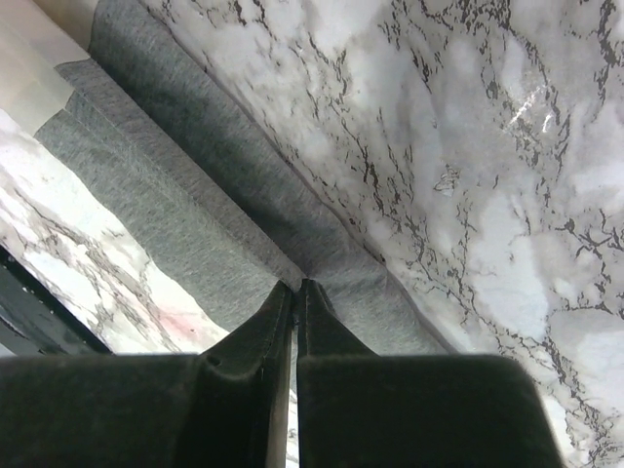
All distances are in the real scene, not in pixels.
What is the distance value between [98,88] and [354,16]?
9.0 cm

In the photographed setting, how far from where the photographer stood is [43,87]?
13.8cm

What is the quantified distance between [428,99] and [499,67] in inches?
0.79

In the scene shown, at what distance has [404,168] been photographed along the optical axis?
0.130 meters

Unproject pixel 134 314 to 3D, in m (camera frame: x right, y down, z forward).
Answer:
(-0.121, 0.052, 0.254)

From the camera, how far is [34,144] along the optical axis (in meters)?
0.175

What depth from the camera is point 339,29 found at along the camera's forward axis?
108 millimetres

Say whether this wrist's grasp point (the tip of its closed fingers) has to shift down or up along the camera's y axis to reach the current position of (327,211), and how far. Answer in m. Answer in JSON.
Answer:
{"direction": "up", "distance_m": 0.029}

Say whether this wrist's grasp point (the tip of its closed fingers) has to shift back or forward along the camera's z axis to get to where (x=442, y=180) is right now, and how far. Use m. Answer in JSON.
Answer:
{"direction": "back", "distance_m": 0.020}

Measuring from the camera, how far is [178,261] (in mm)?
178

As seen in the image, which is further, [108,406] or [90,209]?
[90,209]

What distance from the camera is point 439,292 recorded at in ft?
0.532

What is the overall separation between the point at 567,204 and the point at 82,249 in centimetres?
23.9

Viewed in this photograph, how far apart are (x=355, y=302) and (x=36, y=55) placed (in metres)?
0.148

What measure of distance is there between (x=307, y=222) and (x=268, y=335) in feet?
0.226

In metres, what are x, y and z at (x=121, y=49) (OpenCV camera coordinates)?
(-0.065, -0.063, 0.128)

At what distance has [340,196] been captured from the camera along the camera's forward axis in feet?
0.476

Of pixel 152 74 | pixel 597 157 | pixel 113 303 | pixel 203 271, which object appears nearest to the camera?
pixel 597 157

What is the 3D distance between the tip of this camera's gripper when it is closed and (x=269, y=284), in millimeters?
20

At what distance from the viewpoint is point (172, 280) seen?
8.44 inches

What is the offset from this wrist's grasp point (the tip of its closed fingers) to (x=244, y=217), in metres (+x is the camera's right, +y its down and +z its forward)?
(-0.021, -0.027, 0.001)

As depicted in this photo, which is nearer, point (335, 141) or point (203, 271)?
point (335, 141)

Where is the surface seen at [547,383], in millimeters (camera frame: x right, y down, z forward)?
(110, 70, 180)

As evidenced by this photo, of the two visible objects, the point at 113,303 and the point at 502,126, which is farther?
the point at 113,303

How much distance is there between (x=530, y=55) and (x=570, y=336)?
11.7 cm

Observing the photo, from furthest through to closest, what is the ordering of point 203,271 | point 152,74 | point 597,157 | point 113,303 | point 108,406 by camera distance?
point 113,303
point 203,271
point 152,74
point 597,157
point 108,406

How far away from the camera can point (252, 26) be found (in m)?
0.114
